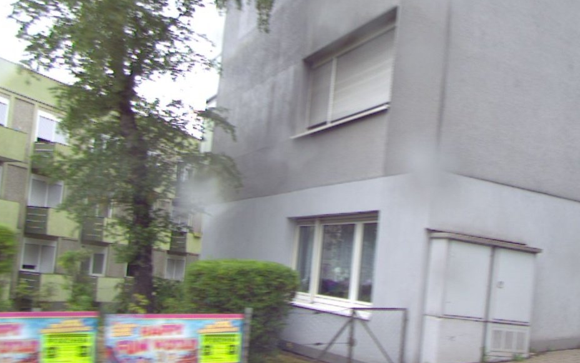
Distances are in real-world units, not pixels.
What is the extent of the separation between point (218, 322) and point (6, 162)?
2344cm

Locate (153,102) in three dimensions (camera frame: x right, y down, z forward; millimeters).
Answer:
(-2903, -1589, 13590)

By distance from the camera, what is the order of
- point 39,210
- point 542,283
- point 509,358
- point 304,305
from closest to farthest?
point 509,358 → point 542,283 → point 304,305 → point 39,210

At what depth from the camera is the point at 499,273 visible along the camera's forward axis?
7.65 m

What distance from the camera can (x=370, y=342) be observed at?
808 centimetres

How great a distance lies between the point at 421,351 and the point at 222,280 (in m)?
2.53

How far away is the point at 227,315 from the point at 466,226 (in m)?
3.29

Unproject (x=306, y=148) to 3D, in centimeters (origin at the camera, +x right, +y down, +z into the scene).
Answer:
(30, -53, 1066)

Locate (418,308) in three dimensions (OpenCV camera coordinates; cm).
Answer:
(160, 150, 741)

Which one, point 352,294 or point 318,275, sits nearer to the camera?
point 352,294

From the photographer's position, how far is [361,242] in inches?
369

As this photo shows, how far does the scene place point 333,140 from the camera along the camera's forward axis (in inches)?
386

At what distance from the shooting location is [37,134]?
28170 mm

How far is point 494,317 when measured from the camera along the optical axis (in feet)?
24.8

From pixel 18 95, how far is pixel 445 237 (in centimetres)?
2456

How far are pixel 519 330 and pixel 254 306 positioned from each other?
3.46 m

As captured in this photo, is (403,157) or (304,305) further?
(304,305)

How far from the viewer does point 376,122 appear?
8734mm

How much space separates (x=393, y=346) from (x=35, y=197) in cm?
2414

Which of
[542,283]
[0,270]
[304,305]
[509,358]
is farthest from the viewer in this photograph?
[304,305]

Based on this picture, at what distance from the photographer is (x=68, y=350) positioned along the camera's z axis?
18.9ft

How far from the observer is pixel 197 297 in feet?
23.9

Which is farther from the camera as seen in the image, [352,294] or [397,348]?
[352,294]
